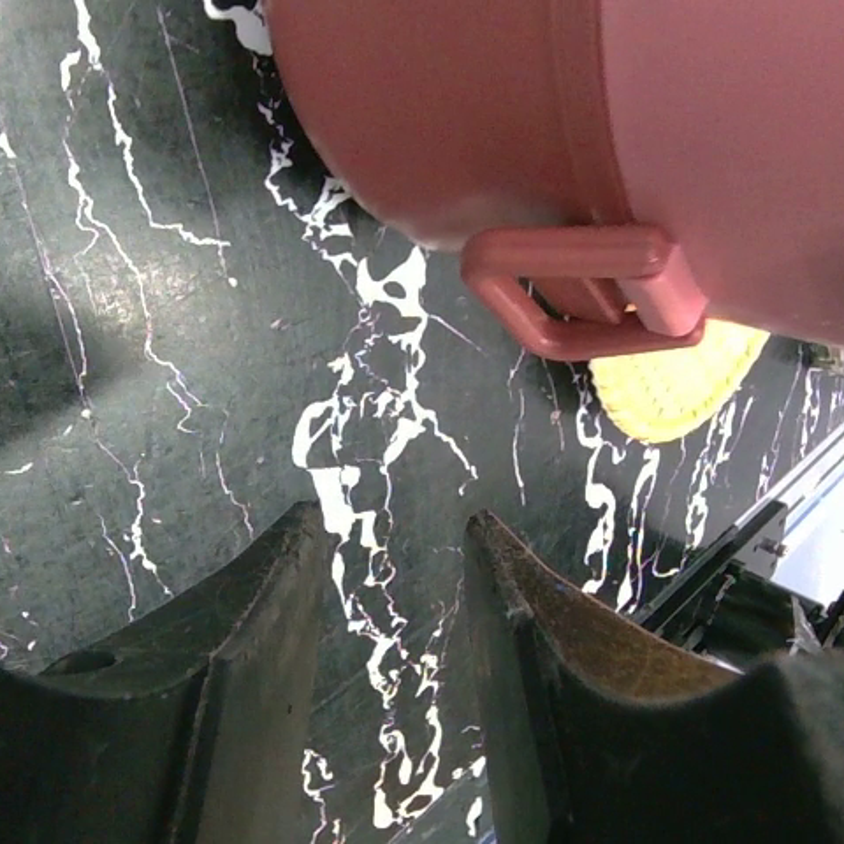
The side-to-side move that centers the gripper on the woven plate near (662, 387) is 12 cm to the right.
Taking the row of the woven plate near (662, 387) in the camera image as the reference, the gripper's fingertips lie below it.
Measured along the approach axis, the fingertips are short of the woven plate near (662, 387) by 14 cm.
